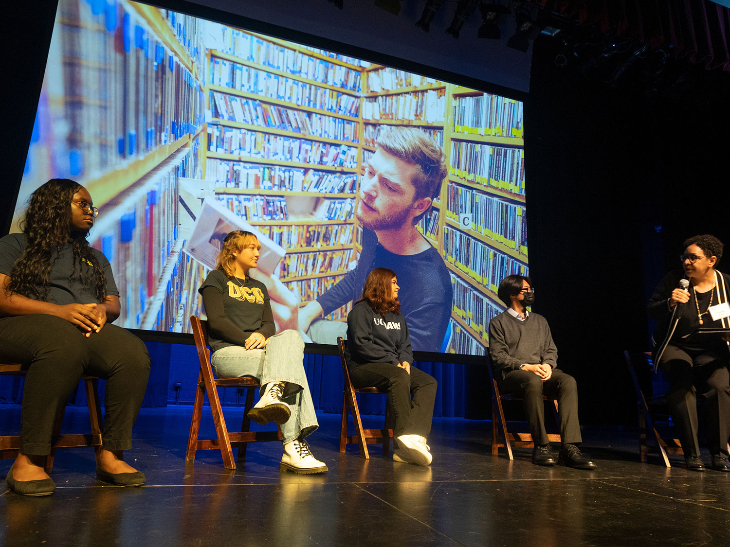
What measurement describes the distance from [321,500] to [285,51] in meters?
3.97

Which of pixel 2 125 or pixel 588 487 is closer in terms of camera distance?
pixel 588 487

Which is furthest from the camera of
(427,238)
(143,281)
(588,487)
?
(427,238)

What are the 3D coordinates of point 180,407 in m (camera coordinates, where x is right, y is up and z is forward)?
(-2.16, -1.57, 6.36)

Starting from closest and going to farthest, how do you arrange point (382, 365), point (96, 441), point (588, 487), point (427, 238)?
point (96, 441) → point (588, 487) → point (382, 365) → point (427, 238)

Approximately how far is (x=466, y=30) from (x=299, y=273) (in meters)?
3.09

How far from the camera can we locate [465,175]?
5264mm

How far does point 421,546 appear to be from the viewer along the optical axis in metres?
1.26

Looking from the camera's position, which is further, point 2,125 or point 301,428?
point 2,125

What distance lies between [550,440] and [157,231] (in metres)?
3.04

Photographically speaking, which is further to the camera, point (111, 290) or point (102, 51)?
point (102, 51)

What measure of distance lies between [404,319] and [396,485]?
1.35 m

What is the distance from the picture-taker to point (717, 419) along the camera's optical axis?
2.98 metres

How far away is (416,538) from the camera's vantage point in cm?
132

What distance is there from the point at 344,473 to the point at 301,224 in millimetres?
2557

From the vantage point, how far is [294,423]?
2263 millimetres

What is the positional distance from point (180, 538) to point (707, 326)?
3.01m

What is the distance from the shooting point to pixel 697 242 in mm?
3222

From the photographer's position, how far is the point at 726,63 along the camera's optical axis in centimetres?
531

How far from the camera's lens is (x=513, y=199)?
5.56 meters

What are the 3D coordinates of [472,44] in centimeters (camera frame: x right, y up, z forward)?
(107, 229, 558)

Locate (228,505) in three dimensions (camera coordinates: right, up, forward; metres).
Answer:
(-0.39, -0.66, 1.55)

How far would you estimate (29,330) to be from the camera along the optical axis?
169 cm
